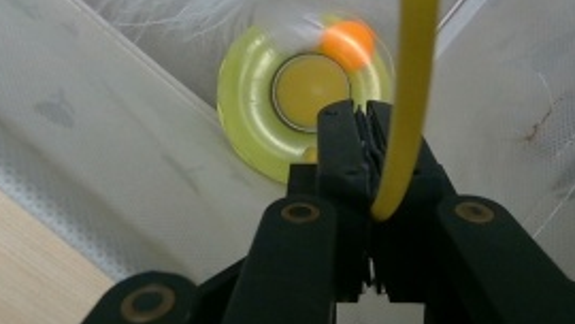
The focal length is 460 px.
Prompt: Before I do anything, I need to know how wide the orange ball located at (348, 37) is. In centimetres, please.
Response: 2.5

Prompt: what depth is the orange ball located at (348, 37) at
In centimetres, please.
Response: 21.4

